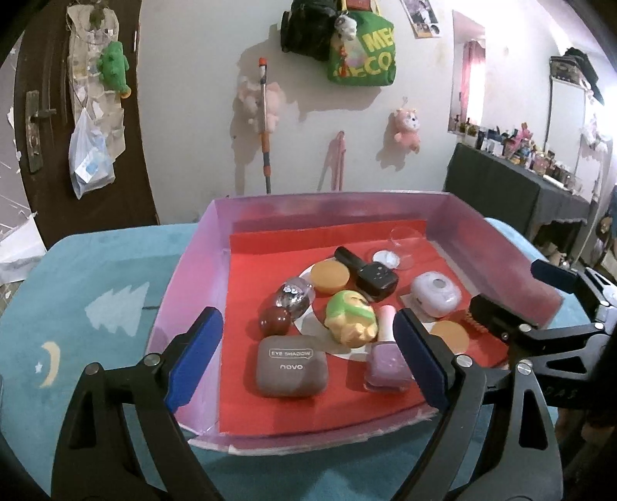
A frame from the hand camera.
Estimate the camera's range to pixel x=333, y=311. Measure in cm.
Approximately 16.8 centimeters.
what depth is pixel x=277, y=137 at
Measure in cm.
Approximately 109.4 centimeters.
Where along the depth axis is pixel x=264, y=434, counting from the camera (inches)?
Approximately 4.5 inches.
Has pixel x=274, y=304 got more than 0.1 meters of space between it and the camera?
Yes.
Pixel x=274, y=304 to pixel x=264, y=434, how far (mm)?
Approximately 104 millimeters.
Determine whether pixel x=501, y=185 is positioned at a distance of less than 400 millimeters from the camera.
No.
